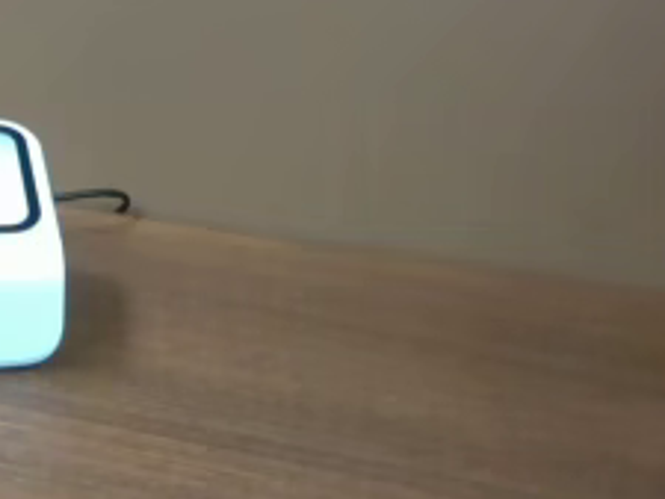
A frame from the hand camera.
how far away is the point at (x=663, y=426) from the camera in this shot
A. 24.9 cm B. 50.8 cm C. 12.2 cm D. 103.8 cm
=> B
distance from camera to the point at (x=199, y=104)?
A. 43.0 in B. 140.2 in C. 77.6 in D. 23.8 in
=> D
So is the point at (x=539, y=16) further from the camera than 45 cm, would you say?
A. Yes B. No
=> A
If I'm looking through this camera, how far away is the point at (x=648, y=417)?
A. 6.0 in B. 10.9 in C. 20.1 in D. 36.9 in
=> C
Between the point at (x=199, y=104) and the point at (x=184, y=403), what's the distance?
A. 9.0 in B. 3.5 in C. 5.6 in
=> A
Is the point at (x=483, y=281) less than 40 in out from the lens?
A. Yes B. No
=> A
